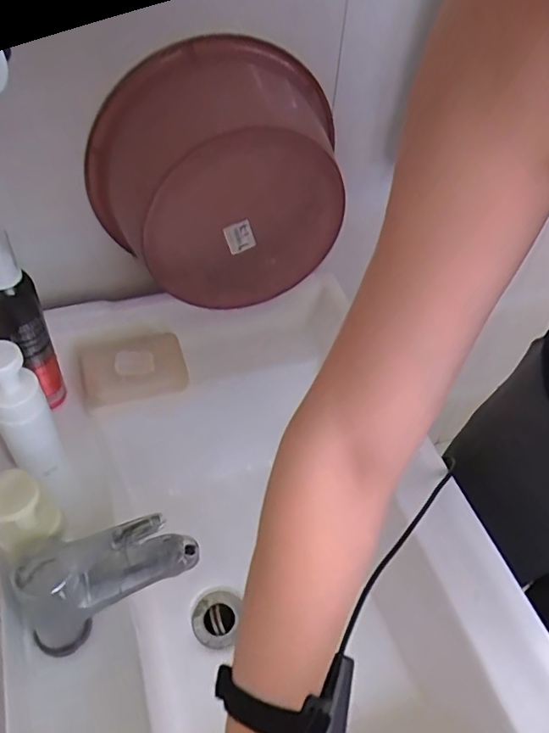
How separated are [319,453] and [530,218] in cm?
17.2

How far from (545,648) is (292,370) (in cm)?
40.2

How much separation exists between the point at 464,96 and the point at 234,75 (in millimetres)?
427

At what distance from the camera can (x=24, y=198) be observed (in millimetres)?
606

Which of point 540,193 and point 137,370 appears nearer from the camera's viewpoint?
point 540,193

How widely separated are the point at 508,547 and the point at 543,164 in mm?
425

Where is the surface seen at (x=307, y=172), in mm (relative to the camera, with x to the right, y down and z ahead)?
(40, -230, 675)

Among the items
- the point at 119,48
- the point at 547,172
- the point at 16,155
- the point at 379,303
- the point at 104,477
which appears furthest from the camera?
the point at 104,477

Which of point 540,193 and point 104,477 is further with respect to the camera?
point 104,477

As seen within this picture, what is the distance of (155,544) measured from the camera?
0.461m

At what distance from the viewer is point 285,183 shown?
0.658 m

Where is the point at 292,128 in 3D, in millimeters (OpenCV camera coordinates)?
(21, -279, 668)

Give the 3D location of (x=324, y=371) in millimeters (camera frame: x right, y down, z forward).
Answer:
(32, 3, 365)

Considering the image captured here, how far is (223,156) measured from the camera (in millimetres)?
586

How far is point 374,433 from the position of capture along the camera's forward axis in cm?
33.3

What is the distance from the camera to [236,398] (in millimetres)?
707

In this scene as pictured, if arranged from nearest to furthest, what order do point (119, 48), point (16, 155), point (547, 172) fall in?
point (547, 172) → point (16, 155) → point (119, 48)

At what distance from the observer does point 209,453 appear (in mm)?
674

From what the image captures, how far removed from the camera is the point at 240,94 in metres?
0.612

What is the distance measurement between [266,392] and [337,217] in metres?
0.232

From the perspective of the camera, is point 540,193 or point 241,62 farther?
point 241,62

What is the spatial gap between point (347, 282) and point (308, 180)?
0.542 feet

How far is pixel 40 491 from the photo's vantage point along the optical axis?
42.5 cm
